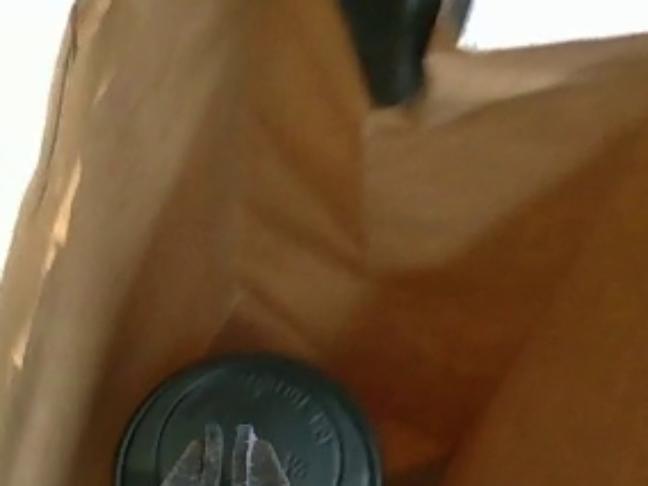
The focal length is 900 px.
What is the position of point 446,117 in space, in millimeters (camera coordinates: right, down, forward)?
(27, -28, 208)

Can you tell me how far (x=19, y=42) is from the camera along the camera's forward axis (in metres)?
0.425

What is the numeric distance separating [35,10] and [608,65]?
32.3 cm

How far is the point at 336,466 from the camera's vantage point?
0.277 meters

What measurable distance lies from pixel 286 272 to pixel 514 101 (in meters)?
0.111

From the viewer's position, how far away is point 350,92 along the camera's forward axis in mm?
223

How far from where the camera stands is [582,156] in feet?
0.691

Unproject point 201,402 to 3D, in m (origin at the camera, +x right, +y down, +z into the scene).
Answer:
(-0.040, 0.052, 0.287)

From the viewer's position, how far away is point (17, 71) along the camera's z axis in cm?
42.0

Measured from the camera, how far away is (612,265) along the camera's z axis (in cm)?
22.4

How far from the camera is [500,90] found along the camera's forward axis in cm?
19.7

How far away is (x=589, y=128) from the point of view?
203mm

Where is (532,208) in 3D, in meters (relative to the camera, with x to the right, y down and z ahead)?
(0.052, -0.008, 0.229)

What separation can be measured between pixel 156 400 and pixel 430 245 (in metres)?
0.104

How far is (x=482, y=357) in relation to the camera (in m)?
0.277
